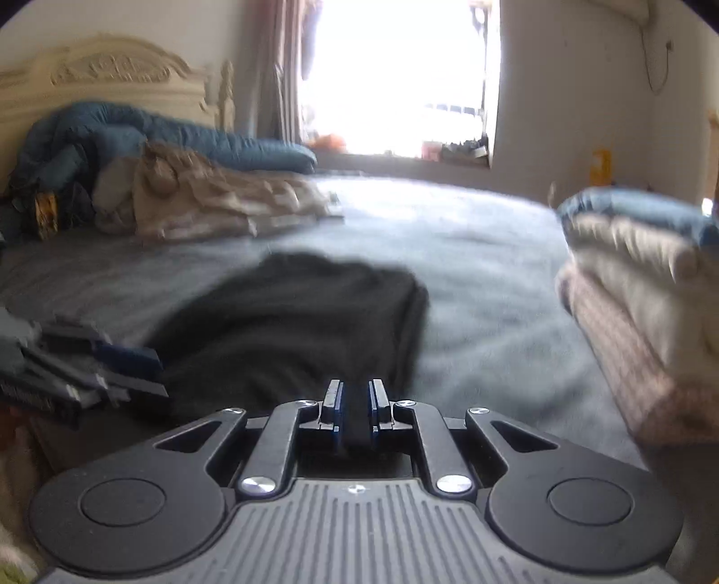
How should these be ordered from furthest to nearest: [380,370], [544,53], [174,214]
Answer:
1. [544,53]
2. [174,214]
3. [380,370]

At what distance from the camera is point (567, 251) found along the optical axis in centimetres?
65.6

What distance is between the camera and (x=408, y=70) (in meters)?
2.168

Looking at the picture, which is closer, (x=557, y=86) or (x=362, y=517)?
(x=362, y=517)

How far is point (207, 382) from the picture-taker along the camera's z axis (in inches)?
9.24

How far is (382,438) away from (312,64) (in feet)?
9.150

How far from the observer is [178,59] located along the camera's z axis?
124.1 cm

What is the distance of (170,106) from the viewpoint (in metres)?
1.352

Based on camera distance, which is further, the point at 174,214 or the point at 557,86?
the point at 557,86

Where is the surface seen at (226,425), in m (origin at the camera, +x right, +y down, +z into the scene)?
(-0.034, 0.031, 0.080)

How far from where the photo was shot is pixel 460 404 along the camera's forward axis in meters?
0.229

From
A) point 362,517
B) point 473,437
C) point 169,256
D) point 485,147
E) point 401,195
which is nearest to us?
point 362,517

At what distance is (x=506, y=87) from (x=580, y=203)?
203.1 centimetres

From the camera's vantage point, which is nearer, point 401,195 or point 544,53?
point 401,195

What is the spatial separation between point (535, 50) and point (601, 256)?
2.234 metres

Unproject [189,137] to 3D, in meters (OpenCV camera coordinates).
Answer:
(-0.650, -0.665, 1.071)

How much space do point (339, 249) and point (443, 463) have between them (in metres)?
0.496

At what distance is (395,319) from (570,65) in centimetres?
241.1

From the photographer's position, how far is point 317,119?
94.60 inches

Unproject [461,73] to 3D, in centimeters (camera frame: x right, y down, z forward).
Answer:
(83.3, -187.2, 210.4)

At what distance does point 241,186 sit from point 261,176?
3.65 inches

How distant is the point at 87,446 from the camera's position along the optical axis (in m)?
0.176

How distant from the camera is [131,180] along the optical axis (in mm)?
667
